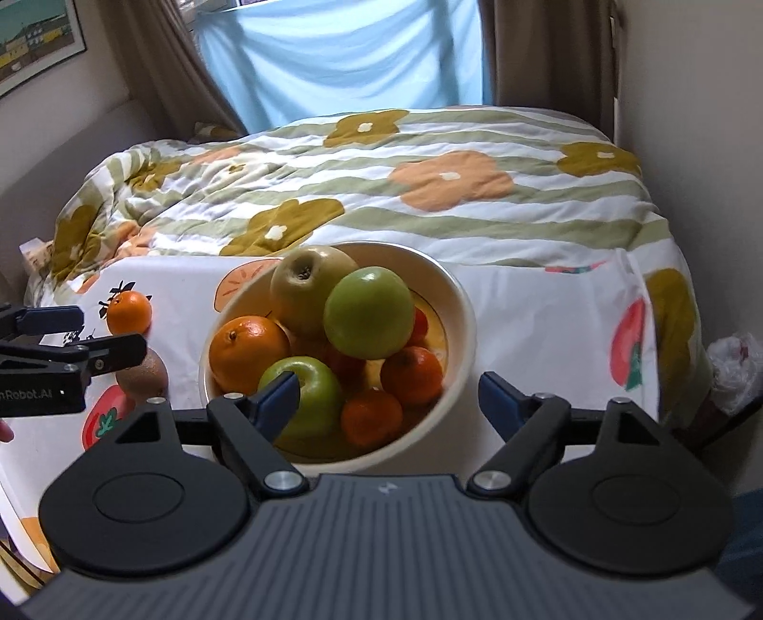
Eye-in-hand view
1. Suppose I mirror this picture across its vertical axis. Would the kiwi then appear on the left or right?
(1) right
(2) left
1
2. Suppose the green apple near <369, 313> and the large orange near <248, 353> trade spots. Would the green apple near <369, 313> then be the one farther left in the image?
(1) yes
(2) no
1
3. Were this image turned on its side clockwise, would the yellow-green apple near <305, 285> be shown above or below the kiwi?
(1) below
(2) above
1
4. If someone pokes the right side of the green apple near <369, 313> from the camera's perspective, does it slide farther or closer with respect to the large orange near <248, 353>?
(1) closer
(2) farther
1
